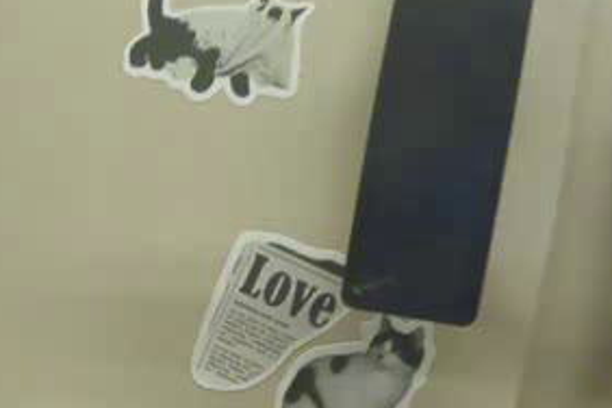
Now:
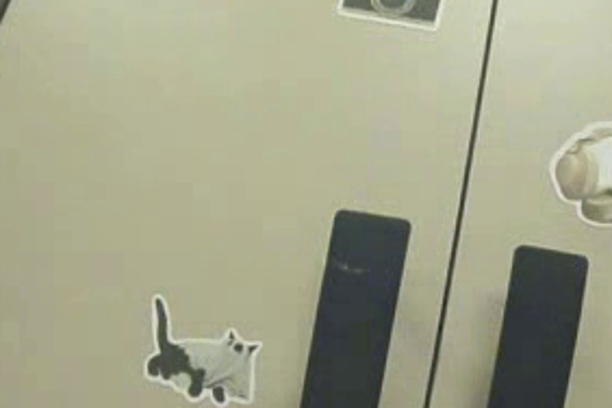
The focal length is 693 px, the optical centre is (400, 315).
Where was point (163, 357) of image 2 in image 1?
[155, 37]
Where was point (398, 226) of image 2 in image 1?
out of view
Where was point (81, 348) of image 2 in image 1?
[37, 43]
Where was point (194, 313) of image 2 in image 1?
out of view
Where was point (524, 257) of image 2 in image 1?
out of view
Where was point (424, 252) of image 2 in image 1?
out of view
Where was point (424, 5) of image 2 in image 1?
out of view
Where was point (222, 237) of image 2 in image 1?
out of view
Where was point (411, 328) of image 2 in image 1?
out of view
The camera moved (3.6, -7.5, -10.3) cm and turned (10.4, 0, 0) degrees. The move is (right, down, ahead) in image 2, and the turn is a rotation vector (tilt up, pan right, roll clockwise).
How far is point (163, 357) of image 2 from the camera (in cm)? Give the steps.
Match in image 1: (155, 37)
Lens distortion: too large to triangulate
Estimated depth ≈ 28.6 cm
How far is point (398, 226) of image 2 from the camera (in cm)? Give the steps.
Match in image 1: out of view, so can't triangulate
Estimated depth ≈ 25.8 cm
